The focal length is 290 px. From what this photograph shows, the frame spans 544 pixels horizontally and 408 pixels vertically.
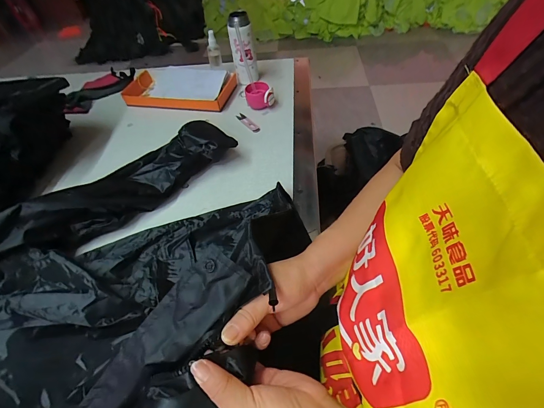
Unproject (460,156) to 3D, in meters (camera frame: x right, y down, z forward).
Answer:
(0.130, -0.032, 0.200)

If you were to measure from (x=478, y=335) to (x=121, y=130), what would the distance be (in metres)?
0.901

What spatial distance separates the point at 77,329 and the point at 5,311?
0.109 meters

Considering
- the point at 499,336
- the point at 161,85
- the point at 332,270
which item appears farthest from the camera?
the point at 161,85

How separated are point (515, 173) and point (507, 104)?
0.045m

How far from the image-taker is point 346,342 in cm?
24.1

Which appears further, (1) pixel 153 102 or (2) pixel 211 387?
(1) pixel 153 102

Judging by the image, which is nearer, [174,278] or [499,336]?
[499,336]

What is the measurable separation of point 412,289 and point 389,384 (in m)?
0.065

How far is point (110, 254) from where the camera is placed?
535 mm

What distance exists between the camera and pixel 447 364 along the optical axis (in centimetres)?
15.7

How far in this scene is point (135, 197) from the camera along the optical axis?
1.876ft

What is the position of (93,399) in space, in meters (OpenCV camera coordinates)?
(-0.163, 0.179, 0.266)

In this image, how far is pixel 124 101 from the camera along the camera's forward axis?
855 millimetres

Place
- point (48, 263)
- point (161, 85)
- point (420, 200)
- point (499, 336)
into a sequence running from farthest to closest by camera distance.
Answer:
point (161, 85)
point (48, 263)
point (420, 200)
point (499, 336)

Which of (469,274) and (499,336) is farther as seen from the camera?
(469,274)

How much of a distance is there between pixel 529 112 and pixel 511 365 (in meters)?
0.140

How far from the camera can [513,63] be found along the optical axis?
18.8 cm

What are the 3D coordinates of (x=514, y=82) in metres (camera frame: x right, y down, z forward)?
(0.153, -0.077, 0.183)

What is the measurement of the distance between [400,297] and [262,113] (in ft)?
2.204

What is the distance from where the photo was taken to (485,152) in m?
0.186

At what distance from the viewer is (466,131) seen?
0.198 metres

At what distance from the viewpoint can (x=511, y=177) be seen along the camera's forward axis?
171mm
